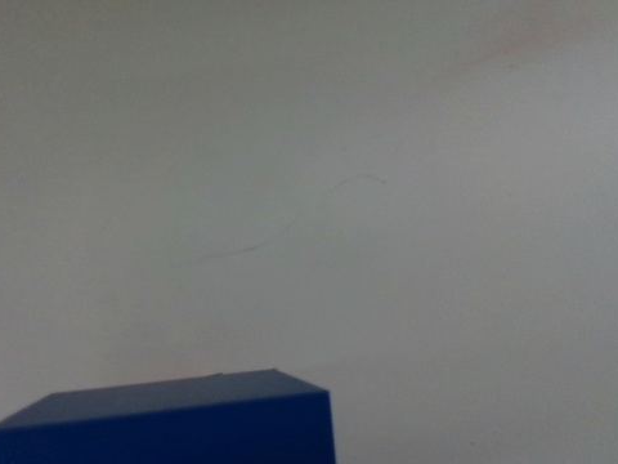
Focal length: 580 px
How far is pixel [249, 47] from me, looking through this camera (centimeters)?
roughly 26.5 centimeters
What's the depth to pixel [581, 135] (centimeters)?
roughly 27.0 centimeters
I'd like the distance from the camera to pixel [255, 335]. [centimeters]
roughly 26.3 centimeters
distance pixel [45, 139] and pixel [238, 334]
[centimeters]
roughly 12.5 centimeters
Can you tell how far pixel [238, 334] is from the camera (centimeters)?
roughly 26.3 centimeters
How far from the camera would you say pixel [496, 366] is (centimeters)?
roughly 26.6 centimeters
